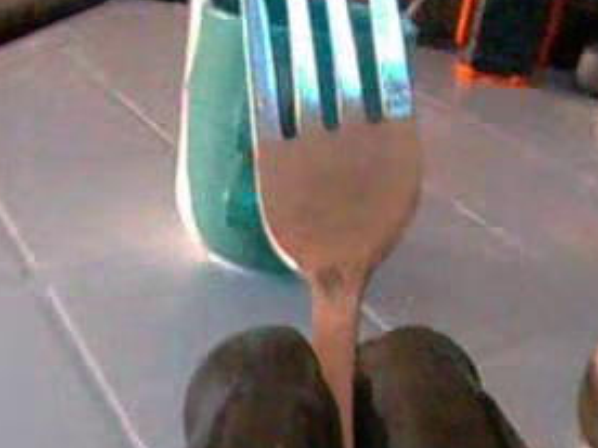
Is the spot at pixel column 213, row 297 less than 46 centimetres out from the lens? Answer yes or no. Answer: Yes.
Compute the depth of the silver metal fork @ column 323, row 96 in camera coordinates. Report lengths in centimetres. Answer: 12.5 centimetres.
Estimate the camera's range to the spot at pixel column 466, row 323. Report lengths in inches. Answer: 12.1 inches.
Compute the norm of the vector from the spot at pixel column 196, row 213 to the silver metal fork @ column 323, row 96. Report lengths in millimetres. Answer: 193 millimetres.
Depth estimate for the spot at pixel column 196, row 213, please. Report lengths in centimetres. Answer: 31.3 centimetres.
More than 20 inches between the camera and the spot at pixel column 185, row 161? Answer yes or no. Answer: No.
